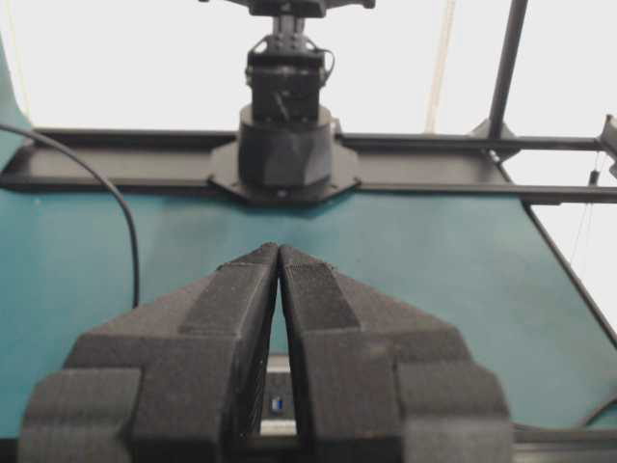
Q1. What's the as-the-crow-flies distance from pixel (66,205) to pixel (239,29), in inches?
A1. about 29.1 inches

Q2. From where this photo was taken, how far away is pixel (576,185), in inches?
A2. about 33.4 inches

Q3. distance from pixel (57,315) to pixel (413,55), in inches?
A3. about 43.4 inches

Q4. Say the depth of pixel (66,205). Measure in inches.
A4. about 31.3 inches

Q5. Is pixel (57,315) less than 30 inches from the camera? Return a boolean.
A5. true

